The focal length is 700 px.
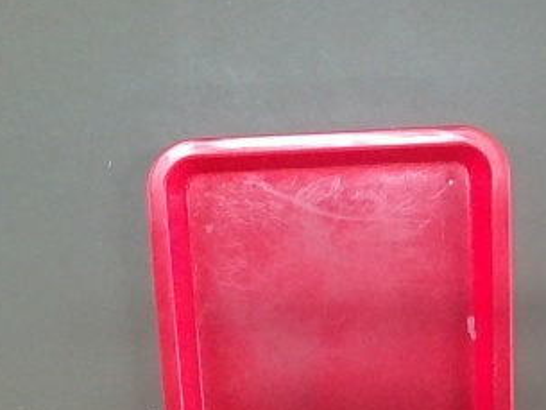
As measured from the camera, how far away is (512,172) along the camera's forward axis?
1.726ft

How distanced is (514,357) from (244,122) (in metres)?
0.28

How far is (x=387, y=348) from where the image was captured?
1.761ft

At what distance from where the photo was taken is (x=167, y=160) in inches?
20.54

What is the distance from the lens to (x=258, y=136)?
1.785 ft

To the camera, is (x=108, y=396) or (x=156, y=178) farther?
(x=108, y=396)

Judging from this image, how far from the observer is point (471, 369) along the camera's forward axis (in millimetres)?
530

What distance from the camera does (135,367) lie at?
559mm

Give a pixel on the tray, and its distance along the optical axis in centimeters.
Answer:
[332,344], 54.1 centimeters

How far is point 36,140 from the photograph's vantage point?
1.851 ft

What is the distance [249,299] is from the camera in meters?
0.55

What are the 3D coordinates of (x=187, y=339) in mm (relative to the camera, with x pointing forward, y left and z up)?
(542, 67, -106)

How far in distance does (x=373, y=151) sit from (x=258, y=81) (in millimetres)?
103

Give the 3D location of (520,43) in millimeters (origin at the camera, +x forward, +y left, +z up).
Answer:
(525, -186, 121)

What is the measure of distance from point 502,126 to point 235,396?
0.978 feet

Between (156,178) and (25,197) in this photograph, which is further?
(25,197)

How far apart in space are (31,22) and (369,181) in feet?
0.93
